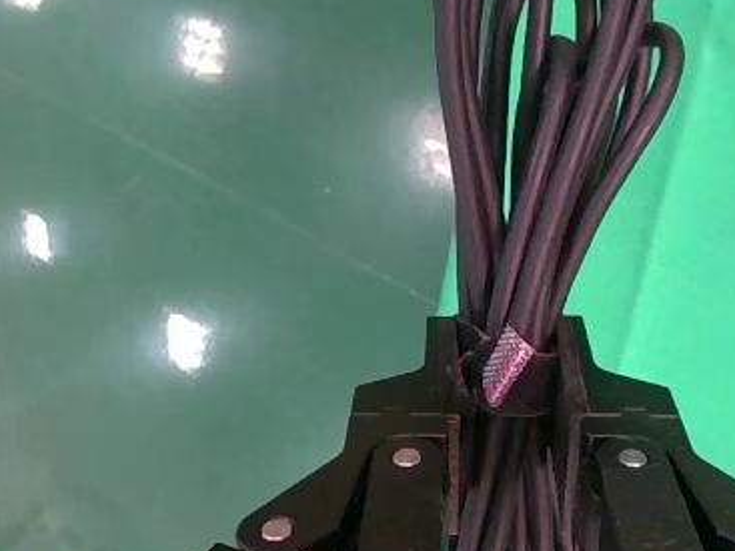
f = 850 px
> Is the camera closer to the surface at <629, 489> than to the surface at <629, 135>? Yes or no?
yes
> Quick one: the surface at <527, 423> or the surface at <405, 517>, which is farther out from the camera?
the surface at <527, 423>
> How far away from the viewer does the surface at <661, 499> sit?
approximately 0.105 m
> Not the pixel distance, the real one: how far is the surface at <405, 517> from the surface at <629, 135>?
approximately 0.077 m
